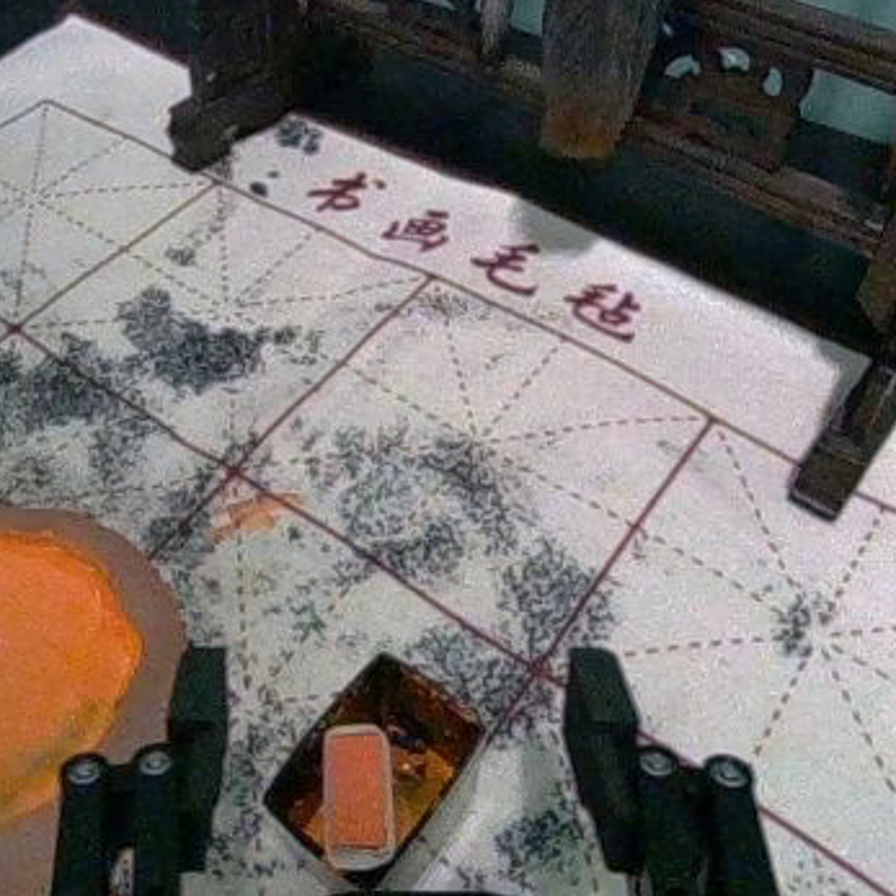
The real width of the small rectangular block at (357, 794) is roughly 0.4 inches.
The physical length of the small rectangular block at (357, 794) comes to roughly 0.8 inches.
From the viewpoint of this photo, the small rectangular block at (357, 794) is 6.2 inches away.
